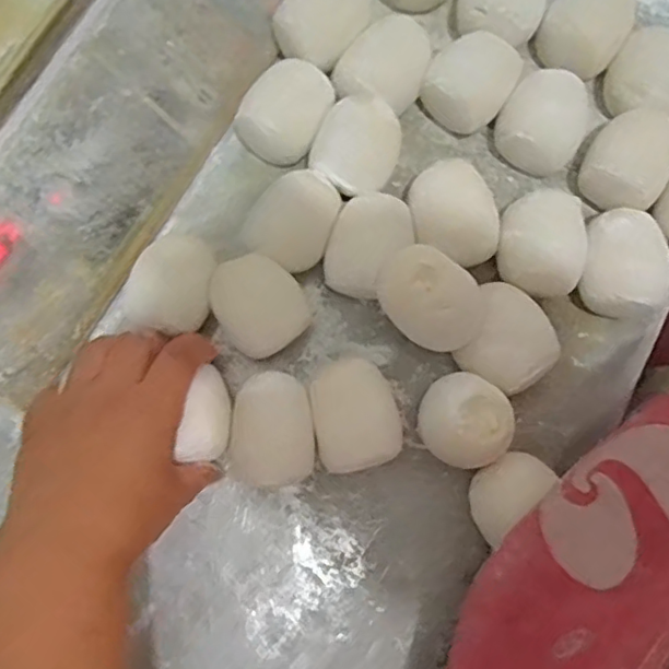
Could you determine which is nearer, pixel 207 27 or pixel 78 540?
pixel 78 540

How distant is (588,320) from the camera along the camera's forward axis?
411 millimetres

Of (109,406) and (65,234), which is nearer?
(109,406)

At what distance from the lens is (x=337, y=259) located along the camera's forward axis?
0.39 meters

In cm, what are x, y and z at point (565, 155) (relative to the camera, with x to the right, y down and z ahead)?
(14.5, -11.2, 40.5)

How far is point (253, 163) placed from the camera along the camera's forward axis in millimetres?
426

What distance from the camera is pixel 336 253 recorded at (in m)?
0.39

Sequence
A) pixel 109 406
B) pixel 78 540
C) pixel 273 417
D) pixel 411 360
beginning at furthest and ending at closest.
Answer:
pixel 411 360, pixel 273 417, pixel 109 406, pixel 78 540

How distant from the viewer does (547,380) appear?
1.339ft

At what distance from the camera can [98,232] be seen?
388mm

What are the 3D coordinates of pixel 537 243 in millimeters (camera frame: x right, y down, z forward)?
(120, -54, 382)

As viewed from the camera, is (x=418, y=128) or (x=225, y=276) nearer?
(x=225, y=276)

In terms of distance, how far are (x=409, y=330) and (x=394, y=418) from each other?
5.2 centimetres

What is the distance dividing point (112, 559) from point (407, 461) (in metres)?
0.19

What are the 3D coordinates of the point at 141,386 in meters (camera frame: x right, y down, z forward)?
(-0.096, 0.026, 0.323)

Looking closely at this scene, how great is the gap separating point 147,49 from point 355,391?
0.24 metres

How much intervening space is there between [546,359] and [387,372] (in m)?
0.10

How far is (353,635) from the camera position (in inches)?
15.13

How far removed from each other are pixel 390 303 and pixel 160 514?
0.17m

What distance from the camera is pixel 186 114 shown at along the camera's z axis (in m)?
0.41

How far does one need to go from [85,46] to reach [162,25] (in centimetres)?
4.9

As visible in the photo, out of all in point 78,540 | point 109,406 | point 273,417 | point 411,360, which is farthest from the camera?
point 411,360

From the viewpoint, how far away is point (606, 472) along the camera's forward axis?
31.5 centimetres
